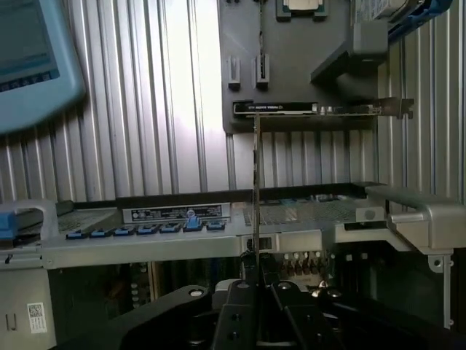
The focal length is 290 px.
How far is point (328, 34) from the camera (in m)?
0.368
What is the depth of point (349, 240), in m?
0.244
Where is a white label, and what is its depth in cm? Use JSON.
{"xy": [38, 324], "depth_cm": 23.5}
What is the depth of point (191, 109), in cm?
38.1
